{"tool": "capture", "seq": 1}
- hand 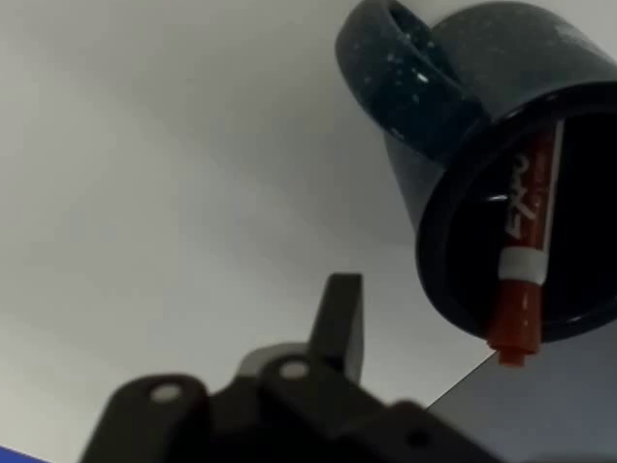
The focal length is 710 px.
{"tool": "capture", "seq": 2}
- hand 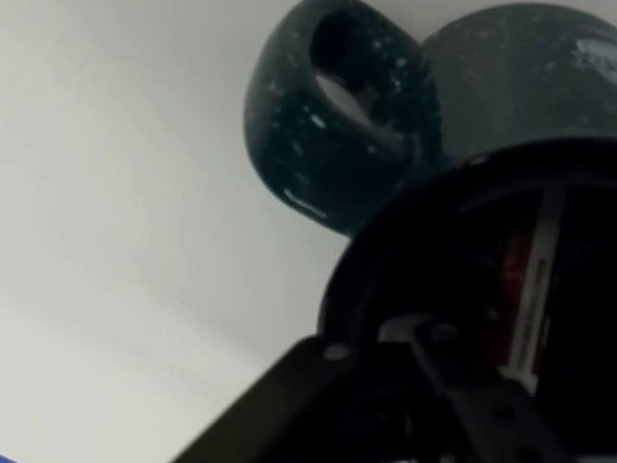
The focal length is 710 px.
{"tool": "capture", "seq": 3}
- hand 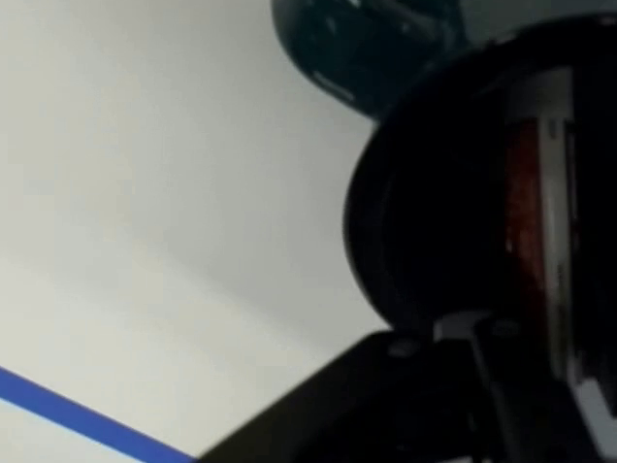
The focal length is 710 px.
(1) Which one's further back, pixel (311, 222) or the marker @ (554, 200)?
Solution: Pixel (311, 222).
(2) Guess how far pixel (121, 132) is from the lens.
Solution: 26.9 centimetres.
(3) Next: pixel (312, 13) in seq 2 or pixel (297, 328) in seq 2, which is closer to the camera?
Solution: Pixel (312, 13) in seq 2.
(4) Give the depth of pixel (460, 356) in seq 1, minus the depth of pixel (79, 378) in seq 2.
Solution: 7.1 centimetres.
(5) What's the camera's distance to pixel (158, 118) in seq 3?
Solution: 26.3 centimetres.
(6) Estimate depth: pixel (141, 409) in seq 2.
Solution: 33.2 centimetres.
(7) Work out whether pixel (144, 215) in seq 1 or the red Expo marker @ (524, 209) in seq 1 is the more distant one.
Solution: Pixel (144, 215) in seq 1.
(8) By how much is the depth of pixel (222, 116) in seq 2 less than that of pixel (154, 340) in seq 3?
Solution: 10.8 centimetres.
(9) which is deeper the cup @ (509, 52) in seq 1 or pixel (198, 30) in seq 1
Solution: Pixel (198, 30) in seq 1.
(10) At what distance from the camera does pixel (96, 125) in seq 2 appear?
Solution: 24.5 centimetres.
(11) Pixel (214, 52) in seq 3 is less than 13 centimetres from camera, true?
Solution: Nope.
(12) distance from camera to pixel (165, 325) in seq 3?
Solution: 33.6 centimetres.
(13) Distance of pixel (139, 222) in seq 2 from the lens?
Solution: 26.7 centimetres.
